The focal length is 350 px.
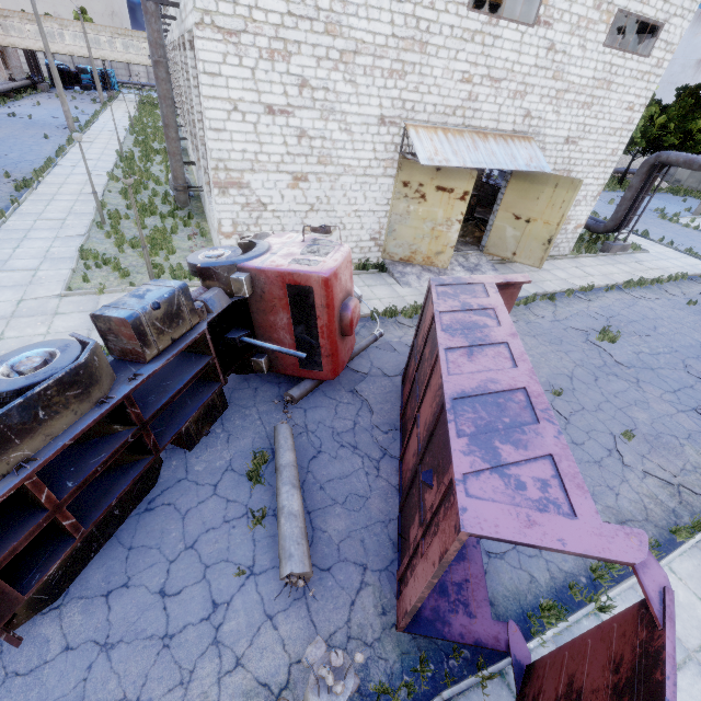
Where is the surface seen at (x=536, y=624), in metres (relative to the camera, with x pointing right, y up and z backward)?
(2.85, -4.20, -5.37)

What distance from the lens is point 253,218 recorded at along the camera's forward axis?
12.1 m

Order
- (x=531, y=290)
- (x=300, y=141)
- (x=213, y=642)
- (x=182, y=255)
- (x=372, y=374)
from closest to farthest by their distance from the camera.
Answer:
(x=213, y=642) → (x=372, y=374) → (x=300, y=141) → (x=182, y=255) → (x=531, y=290)

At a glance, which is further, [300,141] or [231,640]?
[300,141]

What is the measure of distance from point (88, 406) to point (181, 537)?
104 inches

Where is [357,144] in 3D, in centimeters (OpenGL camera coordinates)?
(24, 701, -1191)

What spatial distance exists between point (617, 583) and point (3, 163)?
32660 millimetres

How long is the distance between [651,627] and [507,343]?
3828 mm

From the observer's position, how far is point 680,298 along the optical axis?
1664 cm

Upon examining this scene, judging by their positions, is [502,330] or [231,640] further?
[502,330]

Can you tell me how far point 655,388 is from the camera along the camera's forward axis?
10.7 meters

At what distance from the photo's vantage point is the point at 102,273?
12.2 metres

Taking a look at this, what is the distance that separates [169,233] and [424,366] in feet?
43.1

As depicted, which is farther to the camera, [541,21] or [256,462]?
[541,21]

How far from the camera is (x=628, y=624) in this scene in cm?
331

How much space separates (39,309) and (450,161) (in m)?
13.6

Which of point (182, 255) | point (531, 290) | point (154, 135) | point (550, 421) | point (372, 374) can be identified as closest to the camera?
point (550, 421)

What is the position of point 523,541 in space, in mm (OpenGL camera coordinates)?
(1595, -1767, -3240)

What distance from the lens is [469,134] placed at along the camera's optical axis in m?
12.9

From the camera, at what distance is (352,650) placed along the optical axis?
16.2 feet

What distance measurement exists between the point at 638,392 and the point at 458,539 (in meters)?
10.4

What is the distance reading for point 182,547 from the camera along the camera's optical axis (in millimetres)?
5723

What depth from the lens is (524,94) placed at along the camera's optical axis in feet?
43.0
